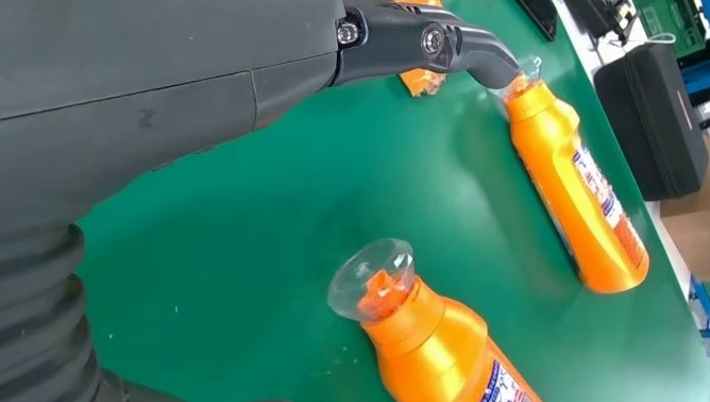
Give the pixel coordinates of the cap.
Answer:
[370, 279]

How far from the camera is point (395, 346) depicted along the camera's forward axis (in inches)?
11.60

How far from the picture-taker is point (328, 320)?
312 mm

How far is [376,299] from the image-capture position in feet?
0.94

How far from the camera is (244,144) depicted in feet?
0.99

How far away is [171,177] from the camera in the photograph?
0.26 m

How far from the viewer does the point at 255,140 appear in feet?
1.00

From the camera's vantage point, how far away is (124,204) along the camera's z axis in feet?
0.81

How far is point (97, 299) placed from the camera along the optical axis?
22.9cm
